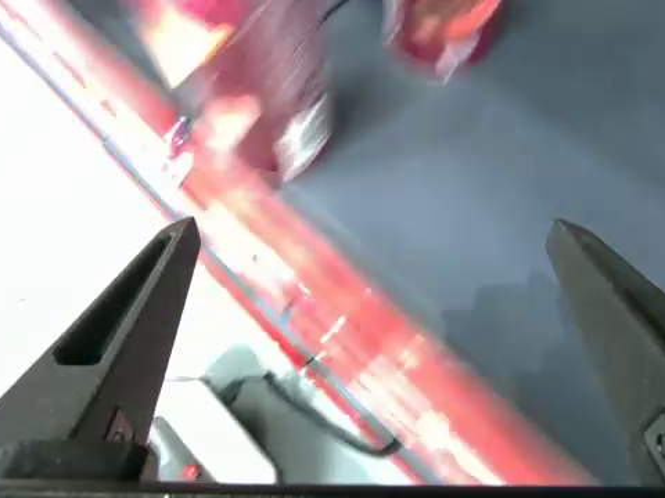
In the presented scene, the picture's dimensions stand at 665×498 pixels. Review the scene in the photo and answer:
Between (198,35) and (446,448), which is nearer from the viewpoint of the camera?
(198,35)

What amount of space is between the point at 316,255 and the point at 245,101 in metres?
0.087

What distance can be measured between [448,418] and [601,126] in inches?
7.20

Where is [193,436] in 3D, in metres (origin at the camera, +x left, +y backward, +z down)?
(0.265, -0.868, 0.357)

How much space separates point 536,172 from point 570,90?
6.3cm

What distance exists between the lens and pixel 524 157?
0.250 meters

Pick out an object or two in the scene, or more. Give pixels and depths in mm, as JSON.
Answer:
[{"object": "can", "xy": [283, 97], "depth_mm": 186}]

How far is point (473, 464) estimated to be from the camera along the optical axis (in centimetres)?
20.0

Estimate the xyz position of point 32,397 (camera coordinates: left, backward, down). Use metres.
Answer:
(0.047, -0.071, 0.023)

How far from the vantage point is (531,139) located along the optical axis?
0.834 ft

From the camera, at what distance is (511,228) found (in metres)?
0.233

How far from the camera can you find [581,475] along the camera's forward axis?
19.0 centimetres

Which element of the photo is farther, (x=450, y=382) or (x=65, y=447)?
(x=450, y=382)

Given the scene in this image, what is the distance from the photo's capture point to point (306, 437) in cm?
103.0

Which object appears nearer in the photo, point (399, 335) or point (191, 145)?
point (399, 335)

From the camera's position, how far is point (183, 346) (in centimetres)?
113.4

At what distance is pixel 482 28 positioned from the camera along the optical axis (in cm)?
25.4

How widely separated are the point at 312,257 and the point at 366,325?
45 millimetres
